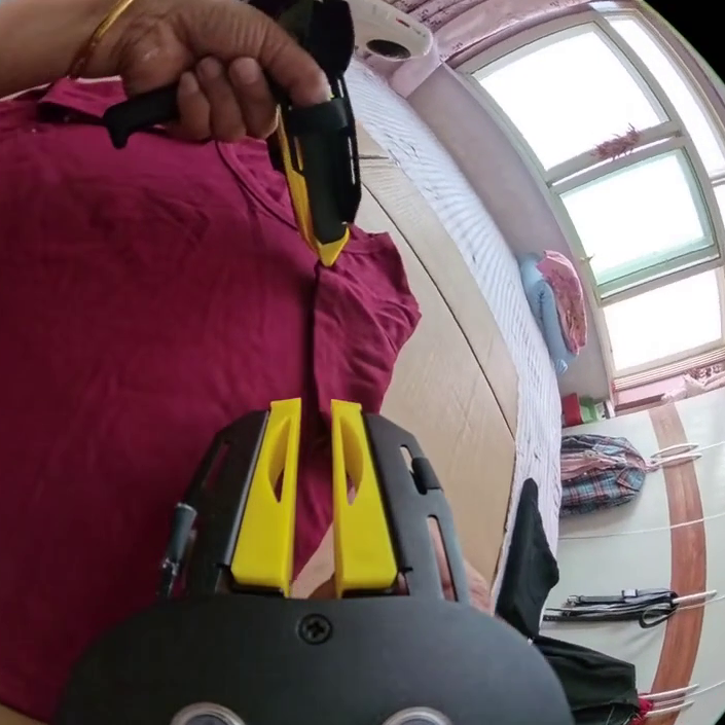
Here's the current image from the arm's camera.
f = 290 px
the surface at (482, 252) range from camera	1483mm.
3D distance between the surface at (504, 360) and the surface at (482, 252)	771mm.
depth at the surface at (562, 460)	2363mm.
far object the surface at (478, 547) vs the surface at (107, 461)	The surface at (478, 547).
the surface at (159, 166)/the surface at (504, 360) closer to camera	The surface at (159, 166).
